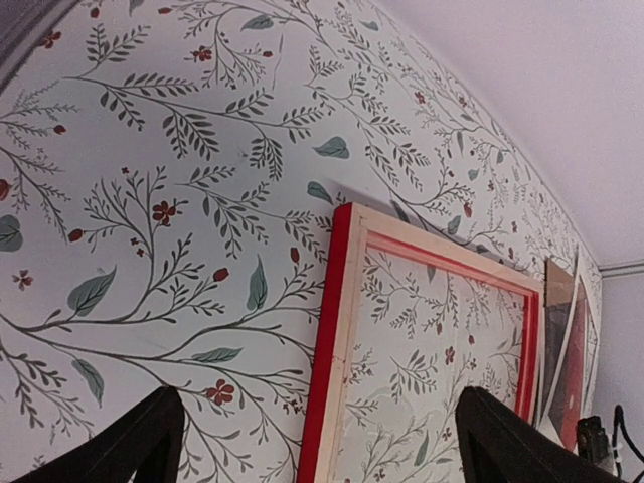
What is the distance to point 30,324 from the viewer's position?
0.416 ft

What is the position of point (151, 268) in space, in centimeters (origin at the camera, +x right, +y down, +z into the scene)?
(-9.0, 1.7, 16.8)

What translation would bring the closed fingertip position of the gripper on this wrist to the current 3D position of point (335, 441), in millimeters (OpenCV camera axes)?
(11, 83, 106)

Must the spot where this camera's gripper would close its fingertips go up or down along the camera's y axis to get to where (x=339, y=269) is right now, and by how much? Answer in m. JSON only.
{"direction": "up", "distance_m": 0.031}

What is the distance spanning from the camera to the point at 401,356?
0.25 metres

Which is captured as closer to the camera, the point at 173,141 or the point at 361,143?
the point at 173,141

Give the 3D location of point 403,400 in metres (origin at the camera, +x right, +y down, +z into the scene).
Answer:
(0.067, 0.132, 0.249)

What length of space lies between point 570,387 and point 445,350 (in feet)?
1.44

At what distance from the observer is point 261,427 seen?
185 mm

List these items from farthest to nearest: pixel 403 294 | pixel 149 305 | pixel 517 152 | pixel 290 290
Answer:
pixel 517 152 → pixel 403 294 → pixel 290 290 → pixel 149 305

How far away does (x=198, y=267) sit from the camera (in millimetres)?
183

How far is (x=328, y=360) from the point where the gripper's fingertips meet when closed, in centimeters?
11.3

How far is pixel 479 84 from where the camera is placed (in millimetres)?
397

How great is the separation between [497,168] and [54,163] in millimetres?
453

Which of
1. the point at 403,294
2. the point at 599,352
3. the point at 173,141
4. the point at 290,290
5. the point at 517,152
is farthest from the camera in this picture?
the point at 599,352

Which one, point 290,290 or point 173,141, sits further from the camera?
point 290,290

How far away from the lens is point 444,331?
287 millimetres

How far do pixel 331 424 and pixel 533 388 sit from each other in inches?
12.84

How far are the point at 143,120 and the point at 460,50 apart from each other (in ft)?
1.22

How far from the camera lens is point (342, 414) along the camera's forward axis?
0.20 metres

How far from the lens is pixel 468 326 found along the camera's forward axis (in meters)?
0.31

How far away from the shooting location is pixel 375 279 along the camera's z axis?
251mm

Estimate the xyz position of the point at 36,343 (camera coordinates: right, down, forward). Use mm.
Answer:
(-142, 54, 127)

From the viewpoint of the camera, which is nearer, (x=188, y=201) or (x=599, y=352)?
(x=188, y=201)

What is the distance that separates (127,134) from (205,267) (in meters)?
0.09

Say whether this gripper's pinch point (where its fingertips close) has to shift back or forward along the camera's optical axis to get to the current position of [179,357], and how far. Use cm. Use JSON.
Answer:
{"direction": "forward", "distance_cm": 7.5}

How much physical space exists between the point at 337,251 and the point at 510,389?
12.20 inches
